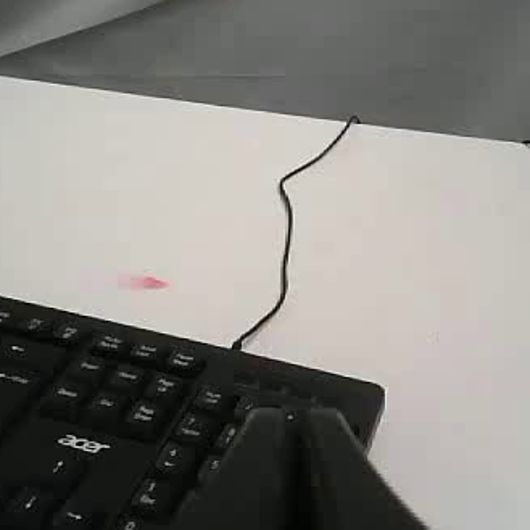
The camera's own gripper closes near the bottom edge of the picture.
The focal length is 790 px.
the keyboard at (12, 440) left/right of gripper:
left
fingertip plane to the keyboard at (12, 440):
0.191 meters
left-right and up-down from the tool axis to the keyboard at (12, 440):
left: 0.114 meters, then down: 0.104 meters
